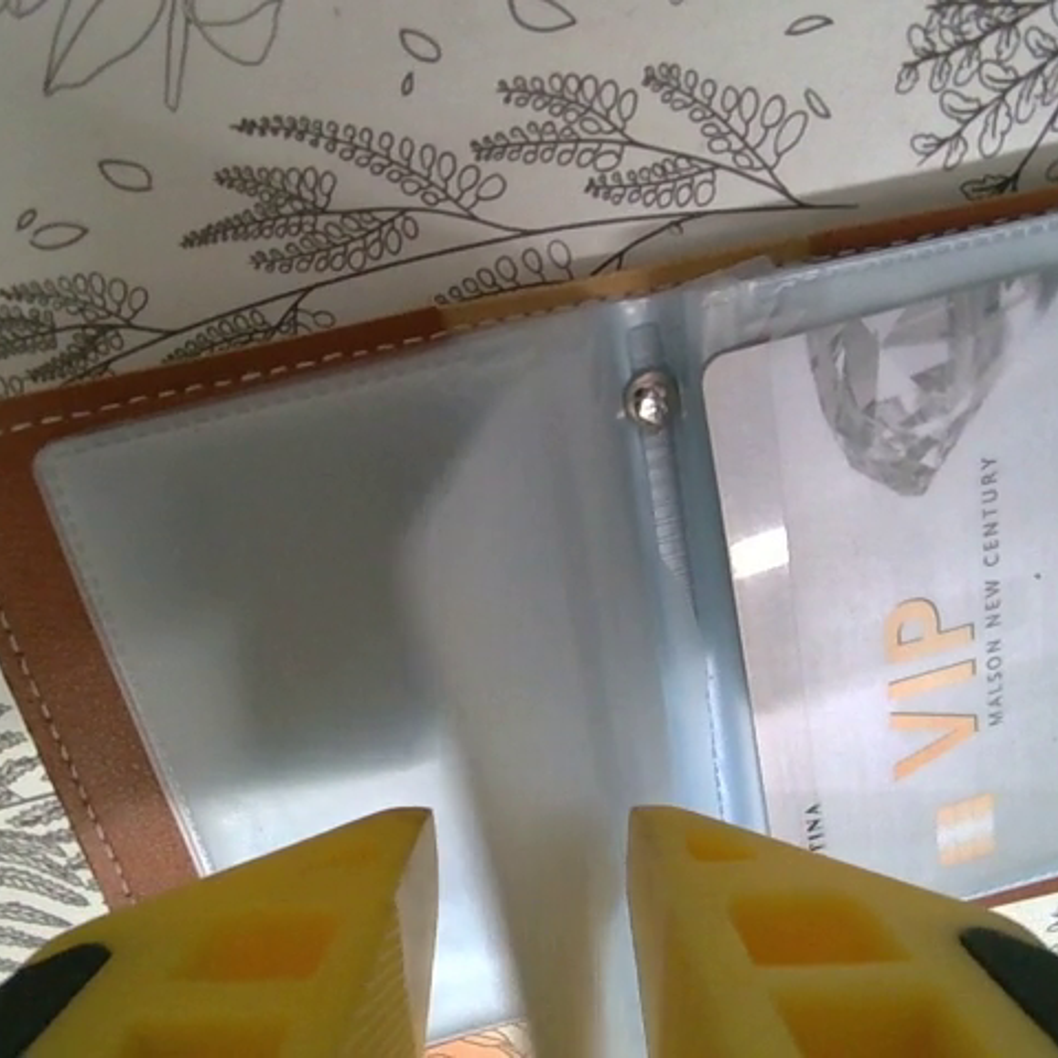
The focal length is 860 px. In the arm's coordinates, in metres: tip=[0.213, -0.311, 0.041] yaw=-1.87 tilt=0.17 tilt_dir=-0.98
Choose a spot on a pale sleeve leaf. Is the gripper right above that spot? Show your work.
Pale sleeve leaf: at (521, 618)
Where the gripper would land: (516, 749)
Offset right in the picture ≈ 0.000 m
Offset up in the picture ≈ 0.019 m
Picture right, in the arm's axes = (cos(yaw), sin(yaw)) = (cos(-1.87), sin(-1.87)) = (-0.295, -0.956)
Picture up, in the arm's axes = (-sin(yaw), cos(yaw)) = (0.956, -0.295)
Move = offset right · picture right + offset up · picture up = 0.000 · (-0.295, -0.956) + 0.019 · (0.956, -0.295) = (0.018, -0.006) m
Goal = tip + move = (0.213, -0.311) + (0.018, -0.006) = (0.231, -0.317) m
Distance to move = √(0.018² + (-0.006)²) = 0.019 m
Lined up (within 0.02 m)? 0.019 < 0.02, so yes
